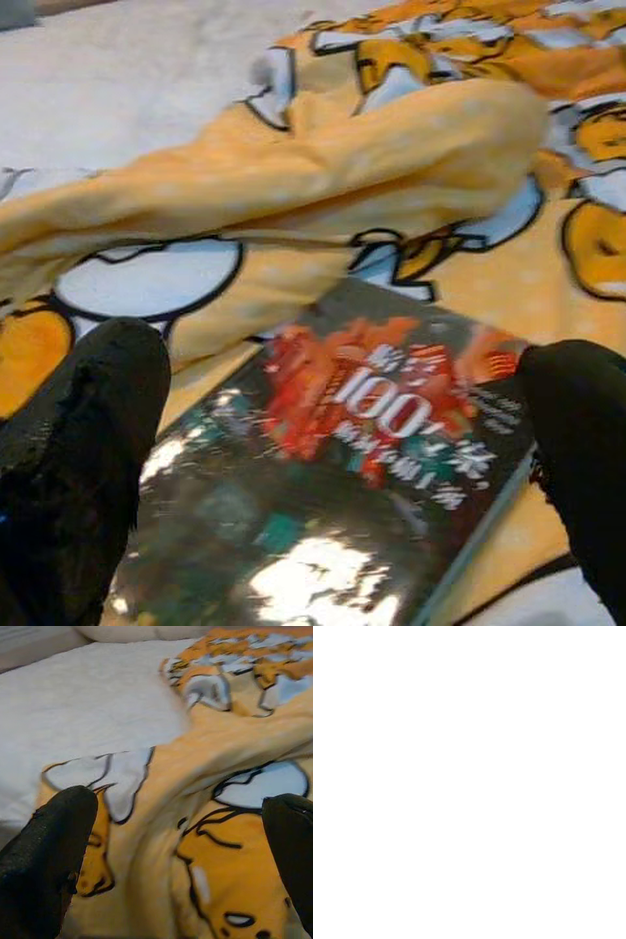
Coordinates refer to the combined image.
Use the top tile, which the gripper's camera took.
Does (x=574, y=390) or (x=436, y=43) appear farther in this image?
(x=436, y=43)

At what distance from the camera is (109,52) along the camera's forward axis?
852 millimetres

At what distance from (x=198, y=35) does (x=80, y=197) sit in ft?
2.33

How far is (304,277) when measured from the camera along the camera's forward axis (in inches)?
11.87

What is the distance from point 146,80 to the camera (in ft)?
2.36

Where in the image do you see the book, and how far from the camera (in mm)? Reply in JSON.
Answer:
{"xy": [336, 471], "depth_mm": 216}

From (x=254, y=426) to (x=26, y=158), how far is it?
45.1 centimetres

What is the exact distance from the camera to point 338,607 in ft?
0.59

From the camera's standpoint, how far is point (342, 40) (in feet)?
1.46

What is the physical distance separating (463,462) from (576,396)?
0.436ft

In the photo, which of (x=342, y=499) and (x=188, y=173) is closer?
(x=342, y=499)

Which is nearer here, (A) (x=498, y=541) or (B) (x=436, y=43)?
(A) (x=498, y=541)

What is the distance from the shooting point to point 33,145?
22.39 inches

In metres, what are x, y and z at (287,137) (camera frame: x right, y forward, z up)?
(-0.021, 0.434, 0.143)

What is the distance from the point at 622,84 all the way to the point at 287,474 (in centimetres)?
52.0

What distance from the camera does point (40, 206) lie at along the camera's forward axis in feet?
1.01

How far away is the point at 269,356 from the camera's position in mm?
270

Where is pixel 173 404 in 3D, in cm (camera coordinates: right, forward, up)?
(-6.7, 25.9, -4.4)
